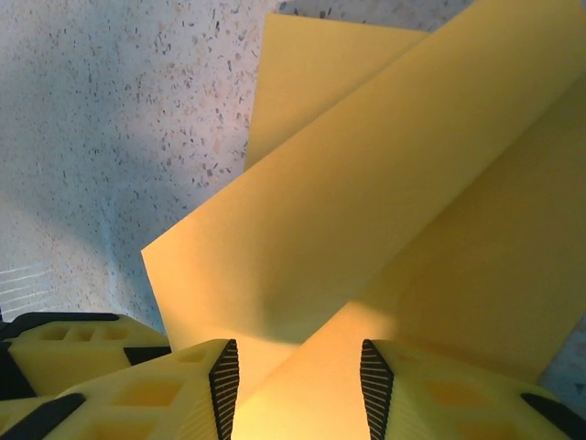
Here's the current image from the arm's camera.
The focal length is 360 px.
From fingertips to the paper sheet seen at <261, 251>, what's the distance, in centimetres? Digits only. 3.1
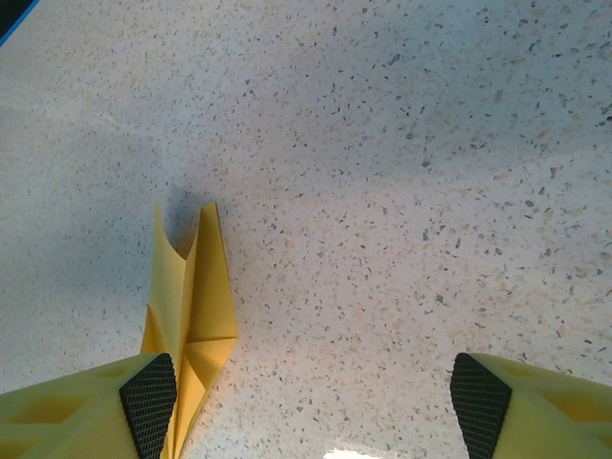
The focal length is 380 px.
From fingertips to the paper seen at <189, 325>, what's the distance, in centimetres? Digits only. 20.2
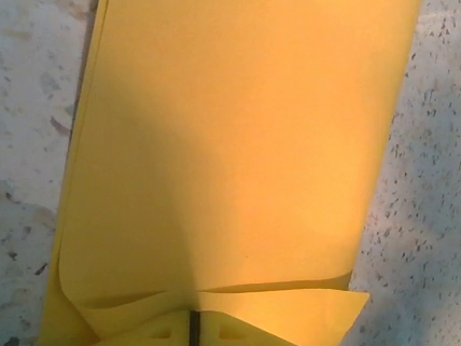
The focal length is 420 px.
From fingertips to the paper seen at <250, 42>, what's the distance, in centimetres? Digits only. 6.4
